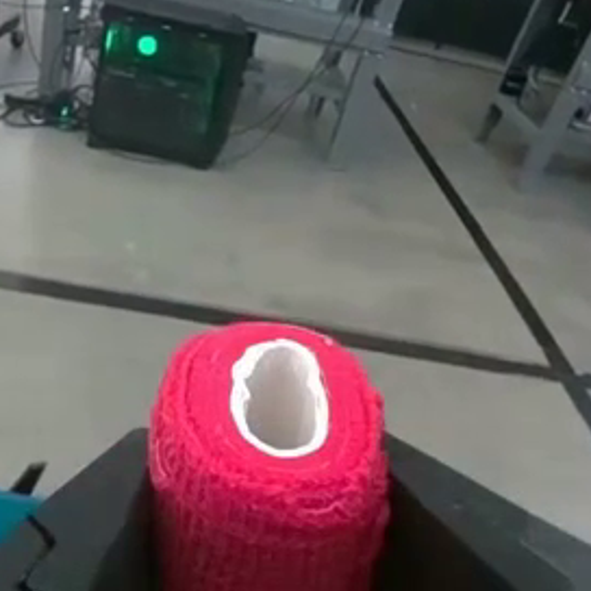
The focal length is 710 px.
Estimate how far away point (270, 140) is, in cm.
287.1
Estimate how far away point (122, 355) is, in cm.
162.1
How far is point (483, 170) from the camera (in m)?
3.106
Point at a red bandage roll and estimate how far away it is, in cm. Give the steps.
Pixel: (268, 463)
Edge pixels: (155, 518), (383, 525)
Size in pixels = sqrt((383 - 155)^2 + (525 - 518)^2) = 228 px
True size: about 2.8 cm
Depth = focal length * true size / size in pixels = 710 * 2.8 / 228 = 8.7 cm
